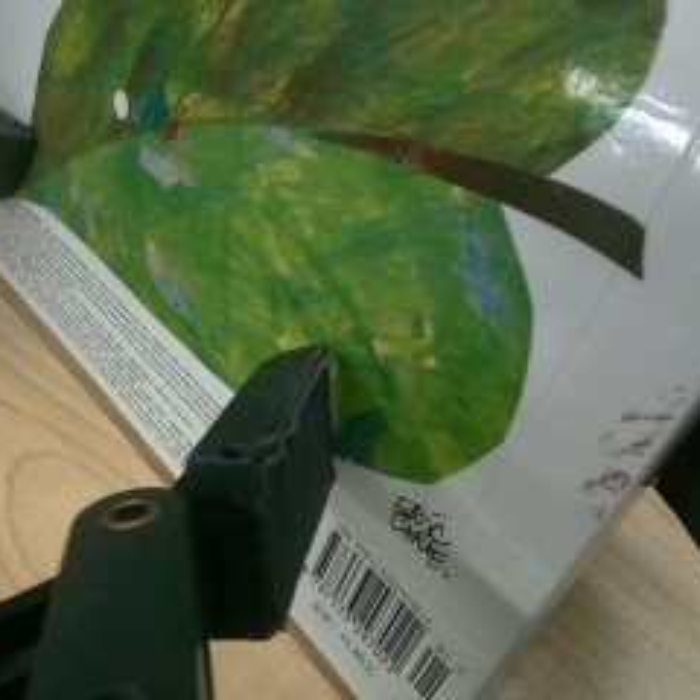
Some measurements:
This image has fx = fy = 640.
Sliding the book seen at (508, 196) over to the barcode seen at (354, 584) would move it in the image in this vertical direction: down.
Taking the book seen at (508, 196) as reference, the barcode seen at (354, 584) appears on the left side in the photo.
